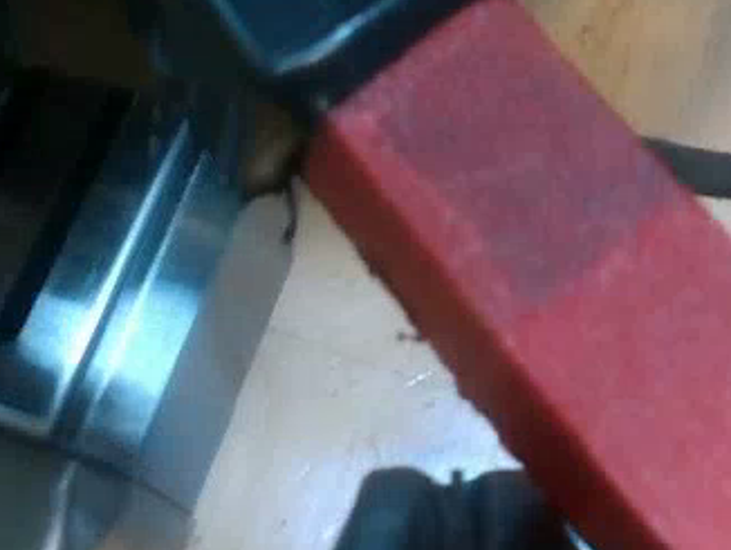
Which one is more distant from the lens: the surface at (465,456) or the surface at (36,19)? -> surface at (465,456)
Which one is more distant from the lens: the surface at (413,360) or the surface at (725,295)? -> surface at (413,360)
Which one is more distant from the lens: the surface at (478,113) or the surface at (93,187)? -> surface at (93,187)
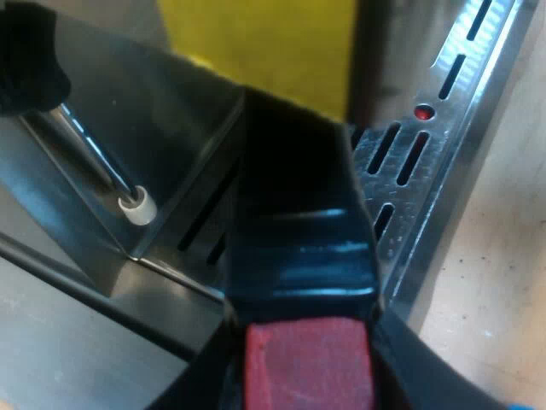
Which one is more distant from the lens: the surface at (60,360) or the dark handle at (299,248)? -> surface at (60,360)
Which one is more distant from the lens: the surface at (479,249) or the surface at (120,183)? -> surface at (479,249)
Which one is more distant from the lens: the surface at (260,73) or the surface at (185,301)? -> surface at (185,301)
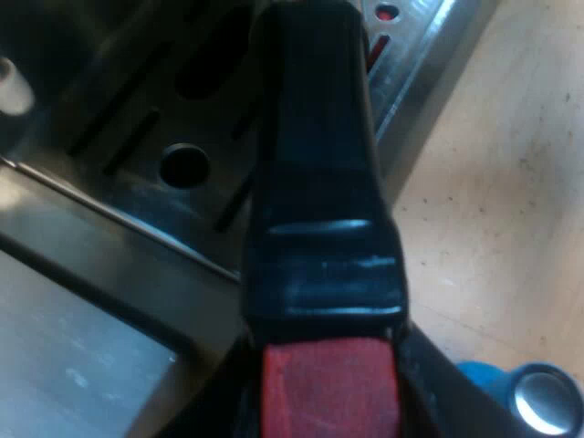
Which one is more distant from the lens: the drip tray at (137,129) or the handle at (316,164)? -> drip tray
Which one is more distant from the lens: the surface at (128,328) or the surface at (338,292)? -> surface at (128,328)
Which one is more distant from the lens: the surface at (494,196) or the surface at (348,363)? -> surface at (494,196)
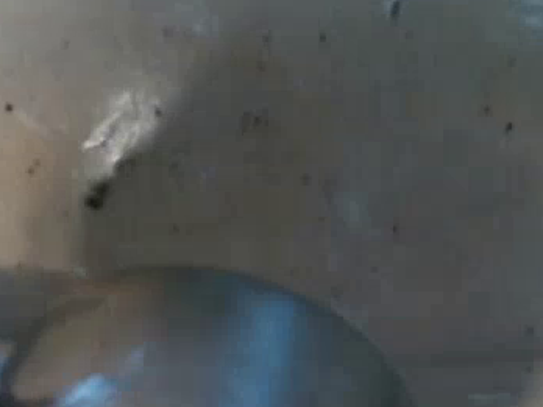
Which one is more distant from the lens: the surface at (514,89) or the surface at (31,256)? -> surface at (31,256)
